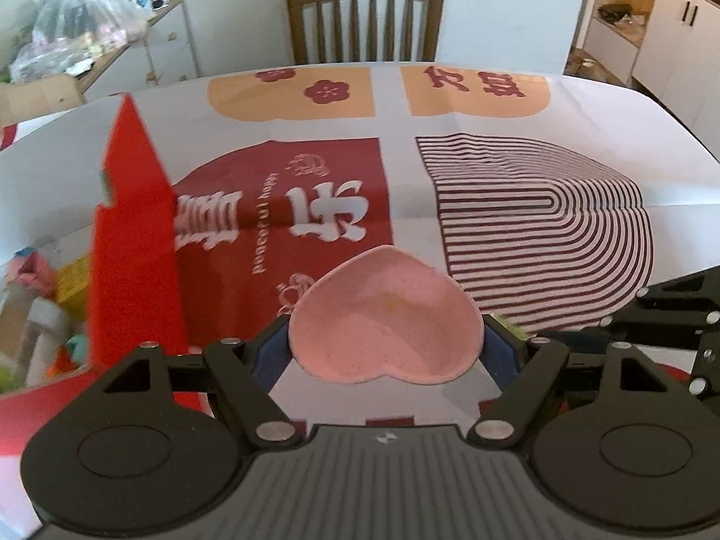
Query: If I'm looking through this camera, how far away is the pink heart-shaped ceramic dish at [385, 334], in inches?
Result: roughly 5.6 in
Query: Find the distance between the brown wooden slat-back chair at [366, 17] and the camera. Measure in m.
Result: roughly 0.967 m
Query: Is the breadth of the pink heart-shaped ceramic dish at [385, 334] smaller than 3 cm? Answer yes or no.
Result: no
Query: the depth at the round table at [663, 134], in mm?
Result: roughly 411 mm
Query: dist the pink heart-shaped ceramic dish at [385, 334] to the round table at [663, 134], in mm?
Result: roughly 512 mm
